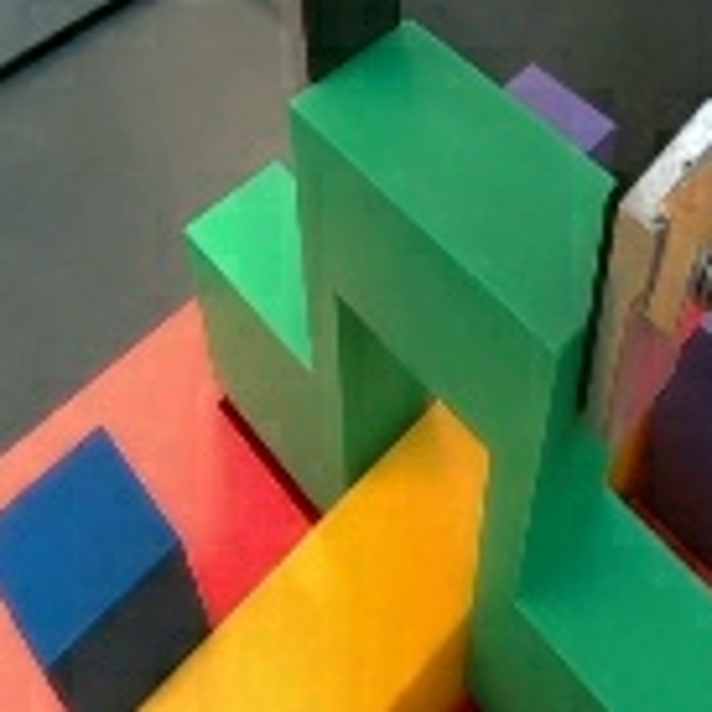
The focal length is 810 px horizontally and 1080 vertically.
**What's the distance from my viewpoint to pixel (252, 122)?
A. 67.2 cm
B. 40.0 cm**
B

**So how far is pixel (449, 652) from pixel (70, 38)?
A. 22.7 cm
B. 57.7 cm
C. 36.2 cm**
C

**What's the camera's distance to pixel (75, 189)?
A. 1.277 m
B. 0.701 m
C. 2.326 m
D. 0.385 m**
D

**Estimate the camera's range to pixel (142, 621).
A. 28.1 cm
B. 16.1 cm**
B

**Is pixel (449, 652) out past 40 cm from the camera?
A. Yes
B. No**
B

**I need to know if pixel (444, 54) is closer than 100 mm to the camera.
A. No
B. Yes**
A

